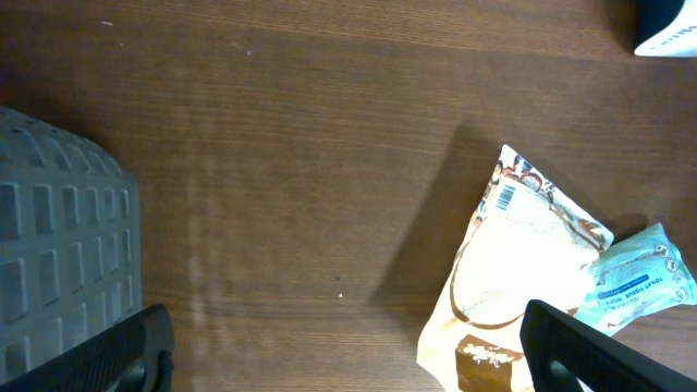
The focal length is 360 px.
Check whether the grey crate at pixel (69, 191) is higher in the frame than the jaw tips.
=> yes
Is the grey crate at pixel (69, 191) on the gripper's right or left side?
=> left
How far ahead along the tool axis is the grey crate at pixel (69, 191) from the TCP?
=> 0.122 meters
